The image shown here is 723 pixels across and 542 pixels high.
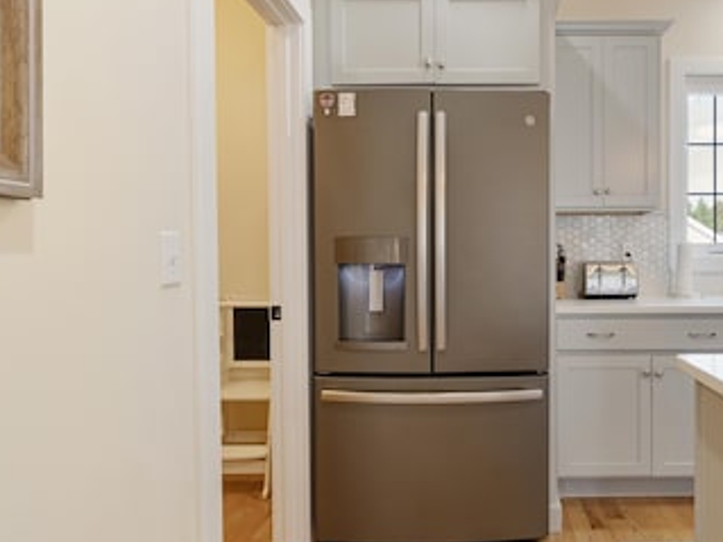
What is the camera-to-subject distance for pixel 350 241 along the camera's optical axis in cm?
252

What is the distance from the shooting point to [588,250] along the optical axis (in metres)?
3.34

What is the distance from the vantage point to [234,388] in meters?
3.56

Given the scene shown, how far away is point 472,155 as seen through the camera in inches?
96.2

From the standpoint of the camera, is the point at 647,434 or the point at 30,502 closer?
the point at 30,502

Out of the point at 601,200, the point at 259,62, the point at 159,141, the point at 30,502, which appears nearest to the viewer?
the point at 30,502

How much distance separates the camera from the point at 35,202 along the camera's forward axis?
42.7 inches

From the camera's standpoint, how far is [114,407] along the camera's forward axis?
1.28 m

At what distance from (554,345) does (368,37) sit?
154 cm

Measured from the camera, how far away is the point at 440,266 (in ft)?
7.98

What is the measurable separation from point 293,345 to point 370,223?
573 mm

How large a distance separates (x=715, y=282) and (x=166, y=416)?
301 centimetres

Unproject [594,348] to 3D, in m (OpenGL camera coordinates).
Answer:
(1.11, -0.36, -2.83)

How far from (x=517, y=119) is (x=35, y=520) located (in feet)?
6.56

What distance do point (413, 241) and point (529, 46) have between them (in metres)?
0.97

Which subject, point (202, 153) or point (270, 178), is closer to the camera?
point (202, 153)

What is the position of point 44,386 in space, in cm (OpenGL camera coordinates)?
(-48, -18, -110)

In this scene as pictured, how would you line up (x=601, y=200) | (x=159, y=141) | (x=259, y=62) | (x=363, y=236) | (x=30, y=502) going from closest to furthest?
(x=30, y=502)
(x=159, y=141)
(x=363, y=236)
(x=601, y=200)
(x=259, y=62)

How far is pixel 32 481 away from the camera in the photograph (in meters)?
1.07

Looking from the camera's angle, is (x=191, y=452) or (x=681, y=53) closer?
(x=191, y=452)

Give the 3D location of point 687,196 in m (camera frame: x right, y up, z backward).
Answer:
(1.86, 0.43, -3.32)

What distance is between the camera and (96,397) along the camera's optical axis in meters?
1.23

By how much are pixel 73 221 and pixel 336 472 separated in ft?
5.51
